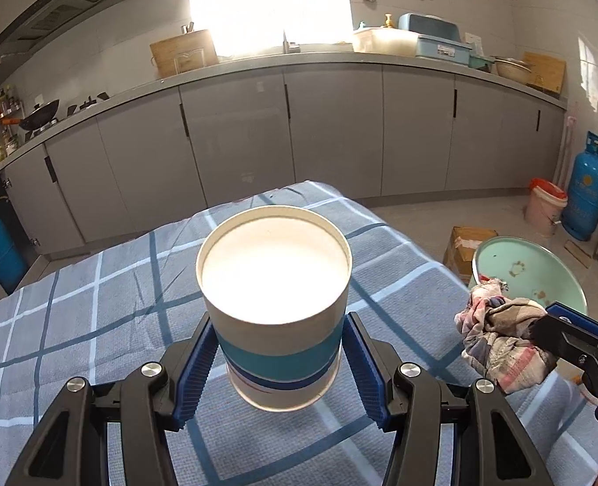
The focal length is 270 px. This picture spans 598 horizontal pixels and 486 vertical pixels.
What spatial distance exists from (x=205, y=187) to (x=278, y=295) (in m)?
1.19

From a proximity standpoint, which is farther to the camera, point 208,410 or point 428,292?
point 428,292

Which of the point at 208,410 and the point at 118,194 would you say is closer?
the point at 208,410

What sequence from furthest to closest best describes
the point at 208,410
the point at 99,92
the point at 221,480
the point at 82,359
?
the point at 99,92, the point at 82,359, the point at 208,410, the point at 221,480

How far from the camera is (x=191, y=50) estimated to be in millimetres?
1096

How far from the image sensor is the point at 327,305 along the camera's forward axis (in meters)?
0.07

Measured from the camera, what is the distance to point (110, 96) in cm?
121.8

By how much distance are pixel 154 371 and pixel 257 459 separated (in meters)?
0.15

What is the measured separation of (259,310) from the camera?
73mm

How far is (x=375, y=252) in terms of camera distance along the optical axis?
1.109 feet

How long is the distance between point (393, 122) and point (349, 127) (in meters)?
0.21

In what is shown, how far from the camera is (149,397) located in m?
0.06

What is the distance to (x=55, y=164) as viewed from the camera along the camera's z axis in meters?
0.91

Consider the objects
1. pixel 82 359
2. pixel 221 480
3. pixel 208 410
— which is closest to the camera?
pixel 221 480

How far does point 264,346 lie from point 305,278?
2.4 cm

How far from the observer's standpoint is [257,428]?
0.582 feet

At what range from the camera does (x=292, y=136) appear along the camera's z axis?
3.560ft

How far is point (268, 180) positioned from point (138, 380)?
3.859ft

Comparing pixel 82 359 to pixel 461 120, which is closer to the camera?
pixel 82 359

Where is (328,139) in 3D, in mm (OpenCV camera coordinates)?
(131, -446, 1110)

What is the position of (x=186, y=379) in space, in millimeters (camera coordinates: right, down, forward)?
(-34, 42, 70)

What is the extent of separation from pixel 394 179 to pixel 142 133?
3.908 ft

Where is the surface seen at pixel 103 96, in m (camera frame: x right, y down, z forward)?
(-1.067, -0.838, 1.048)
